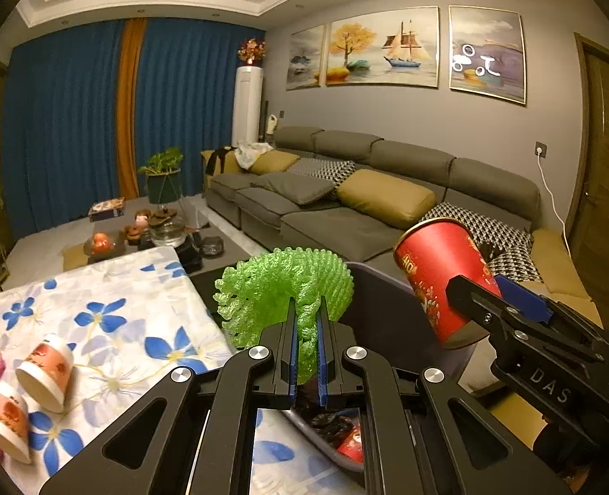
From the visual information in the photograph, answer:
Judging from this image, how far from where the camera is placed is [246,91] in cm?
265.8

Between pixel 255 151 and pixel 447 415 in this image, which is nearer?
pixel 447 415

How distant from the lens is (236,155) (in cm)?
249.8

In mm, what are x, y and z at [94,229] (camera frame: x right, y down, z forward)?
(-1204, -98, 1056)

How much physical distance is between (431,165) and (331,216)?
79.1 centimetres

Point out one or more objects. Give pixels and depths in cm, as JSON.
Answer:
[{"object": "desk", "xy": [116, 278], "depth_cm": 37.6}, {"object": "bin", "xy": [376, 278], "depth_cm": 35.8}]

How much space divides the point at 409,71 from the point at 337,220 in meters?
1.429

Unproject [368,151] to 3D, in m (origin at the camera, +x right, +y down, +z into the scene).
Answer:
(0.506, -0.761, 1.845)

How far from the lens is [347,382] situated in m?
0.071

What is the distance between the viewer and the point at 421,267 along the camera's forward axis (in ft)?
0.527

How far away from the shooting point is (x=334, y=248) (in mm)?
1242

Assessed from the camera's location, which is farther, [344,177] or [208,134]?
[208,134]

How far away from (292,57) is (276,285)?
3282 mm

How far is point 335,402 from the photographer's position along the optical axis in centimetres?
6.8

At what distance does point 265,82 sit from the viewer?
2.917m

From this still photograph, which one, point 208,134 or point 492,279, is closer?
point 492,279

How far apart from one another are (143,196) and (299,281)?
10.565ft

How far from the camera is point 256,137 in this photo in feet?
9.835
